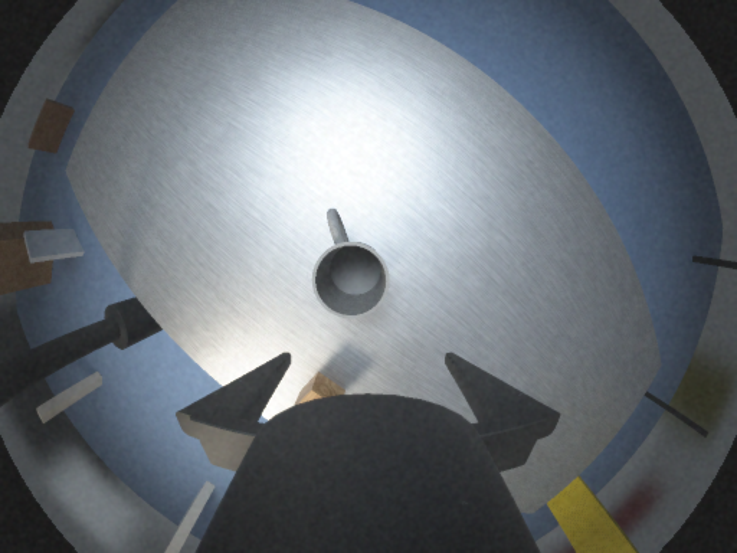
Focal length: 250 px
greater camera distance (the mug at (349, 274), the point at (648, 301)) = point at (648, 301)
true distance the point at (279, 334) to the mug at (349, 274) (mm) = 123
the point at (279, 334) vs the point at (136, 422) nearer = point at (279, 334)
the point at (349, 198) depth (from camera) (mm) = 284
